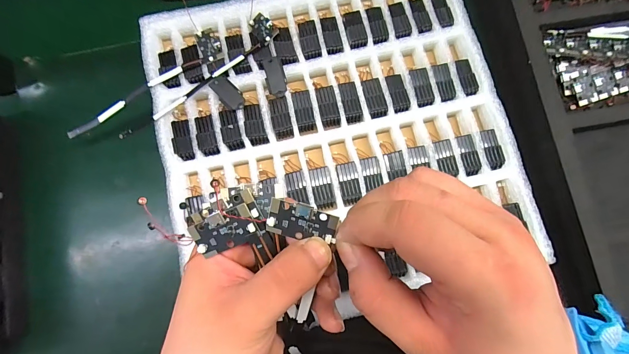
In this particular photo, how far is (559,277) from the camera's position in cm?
32.1

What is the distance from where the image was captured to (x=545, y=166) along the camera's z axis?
0.316m

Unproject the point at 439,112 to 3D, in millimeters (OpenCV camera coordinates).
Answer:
(127, -66, 310)

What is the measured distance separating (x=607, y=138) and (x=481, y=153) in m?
0.139

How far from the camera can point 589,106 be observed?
323mm

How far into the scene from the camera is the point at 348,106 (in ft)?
1.020

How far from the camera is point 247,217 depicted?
16.1 centimetres

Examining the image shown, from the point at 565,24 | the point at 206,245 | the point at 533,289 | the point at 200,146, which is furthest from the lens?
the point at 565,24

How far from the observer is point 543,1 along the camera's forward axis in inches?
13.46

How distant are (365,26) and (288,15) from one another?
8.4 cm

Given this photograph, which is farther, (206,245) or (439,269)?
(206,245)

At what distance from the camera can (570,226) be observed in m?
0.299

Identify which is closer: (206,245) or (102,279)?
(206,245)

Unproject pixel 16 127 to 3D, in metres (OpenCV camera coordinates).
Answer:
(-0.356, -0.059, 0.364)

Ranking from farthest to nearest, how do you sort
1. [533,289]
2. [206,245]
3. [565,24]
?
[565,24]
[206,245]
[533,289]

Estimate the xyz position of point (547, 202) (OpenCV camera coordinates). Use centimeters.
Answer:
(24.6, 2.7, 32.2)

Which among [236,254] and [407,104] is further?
[407,104]

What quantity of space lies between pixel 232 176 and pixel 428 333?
22.4 cm

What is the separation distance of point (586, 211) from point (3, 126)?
624mm

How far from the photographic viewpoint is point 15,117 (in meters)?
0.366

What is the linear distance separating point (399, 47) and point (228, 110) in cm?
19.1

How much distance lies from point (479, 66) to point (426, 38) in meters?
0.062

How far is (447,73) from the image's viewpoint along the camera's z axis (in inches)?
12.44
